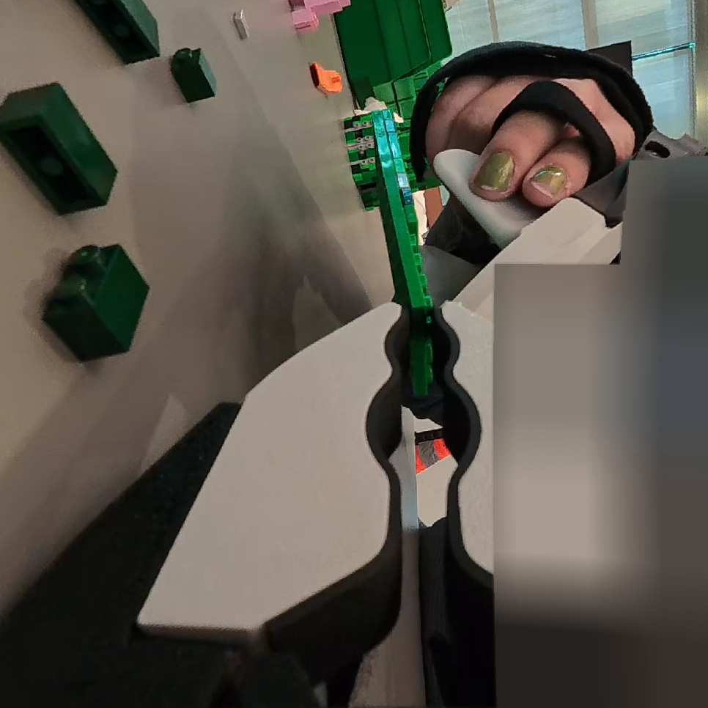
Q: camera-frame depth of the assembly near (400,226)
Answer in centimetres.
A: About 14.5 cm
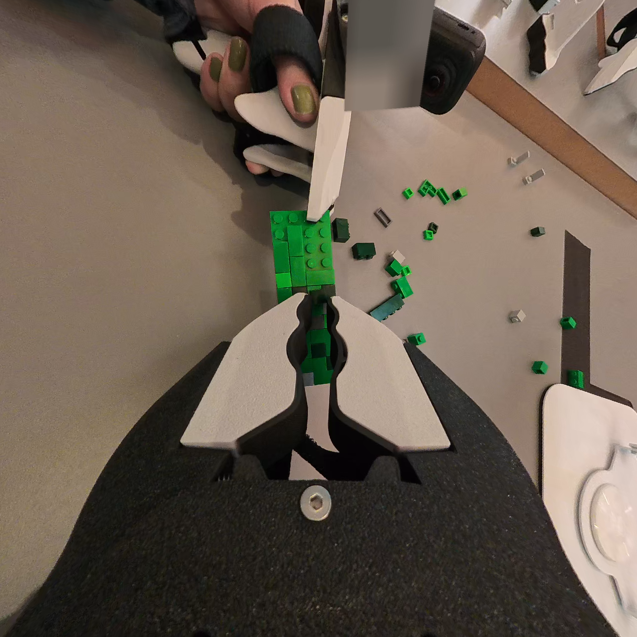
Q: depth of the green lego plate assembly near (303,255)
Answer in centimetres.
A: About 14.5 cm
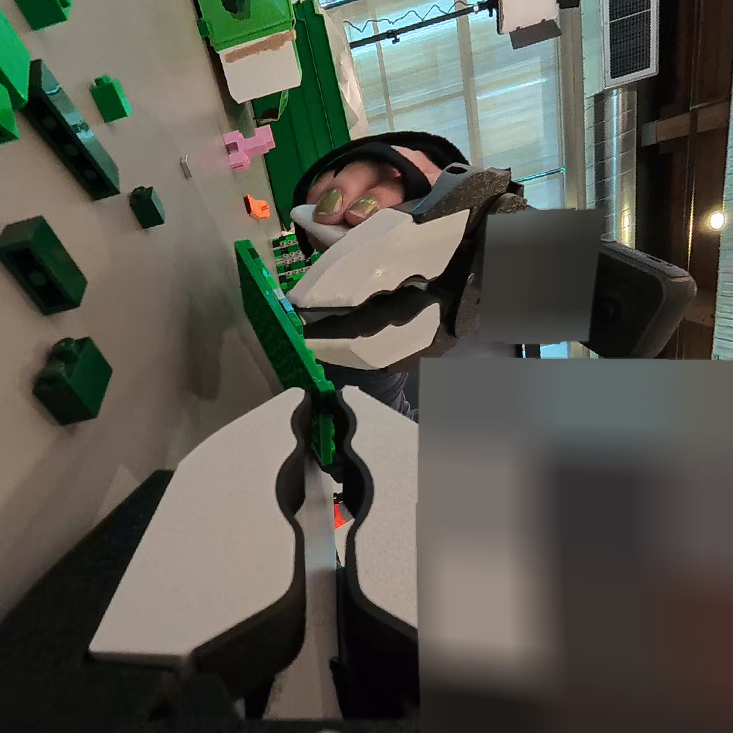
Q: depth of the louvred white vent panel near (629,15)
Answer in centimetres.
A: About 340.2 cm
